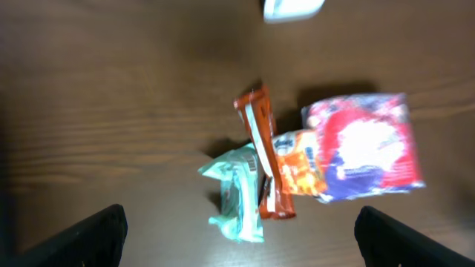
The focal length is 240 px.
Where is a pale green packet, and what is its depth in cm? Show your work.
Position in the image: (234, 167)
Edges: (225, 152), (243, 240)
Span in the image = √((243 - 225)² + (240 - 152)²) = 90 px
Physical span ≈ 10.6 cm
Distance = focal length × physical span / span in the image = 240 × 10.6 / 90 = 28.3 cm
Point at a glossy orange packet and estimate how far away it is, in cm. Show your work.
Position in the image: (253, 103)
Edges: (250, 93), (277, 218)
Span in the image = √((277 - 250)² + (218 - 93)²) = 128 px
Physical span ≈ 16.6 cm
Distance = focal length × physical span / span in the image = 240 × 16.6 / 128 = 31.1 cm
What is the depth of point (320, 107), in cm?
28.7
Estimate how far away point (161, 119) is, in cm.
31.9
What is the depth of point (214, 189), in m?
0.32
